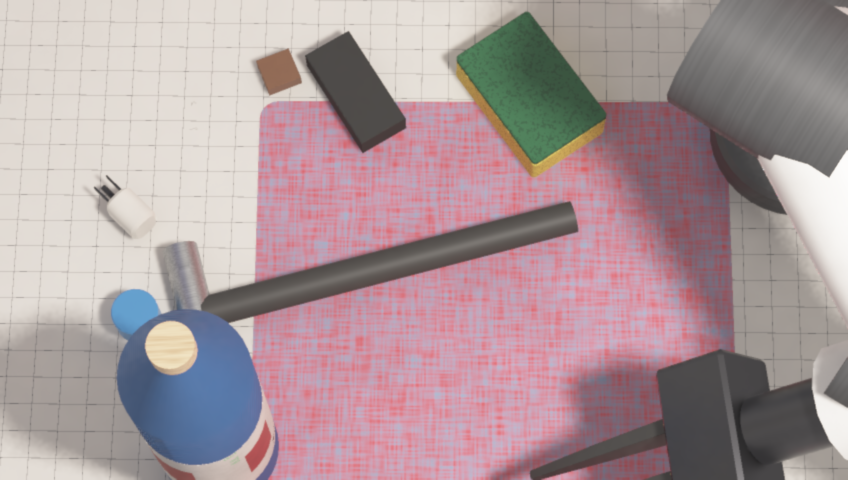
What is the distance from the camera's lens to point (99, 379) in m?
1.648

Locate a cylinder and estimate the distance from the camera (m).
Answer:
(133, 311), 1.635 m

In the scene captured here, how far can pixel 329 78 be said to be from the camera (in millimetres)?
1691

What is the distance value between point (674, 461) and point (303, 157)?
1.425ft

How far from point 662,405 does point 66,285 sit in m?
0.498

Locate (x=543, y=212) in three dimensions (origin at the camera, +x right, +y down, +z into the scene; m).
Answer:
(0.091, -0.021, 1.658)

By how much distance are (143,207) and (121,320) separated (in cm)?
8.9

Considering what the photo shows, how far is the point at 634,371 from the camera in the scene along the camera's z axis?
1.646 metres

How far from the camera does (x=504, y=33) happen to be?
1685 mm

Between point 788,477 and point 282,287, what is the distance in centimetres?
40.3

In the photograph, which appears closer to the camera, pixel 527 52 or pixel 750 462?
pixel 750 462

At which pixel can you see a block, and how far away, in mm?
(279,71), 1705 mm

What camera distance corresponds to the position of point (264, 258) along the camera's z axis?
5.494ft

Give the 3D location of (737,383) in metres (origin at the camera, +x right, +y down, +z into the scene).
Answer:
(0.202, 0.093, 1.410)

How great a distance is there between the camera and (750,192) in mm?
1663

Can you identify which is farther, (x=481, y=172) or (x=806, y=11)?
(x=481, y=172)

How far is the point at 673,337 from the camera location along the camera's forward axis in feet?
5.424

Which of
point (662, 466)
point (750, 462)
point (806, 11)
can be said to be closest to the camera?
point (806, 11)

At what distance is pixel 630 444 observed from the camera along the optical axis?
4.786ft
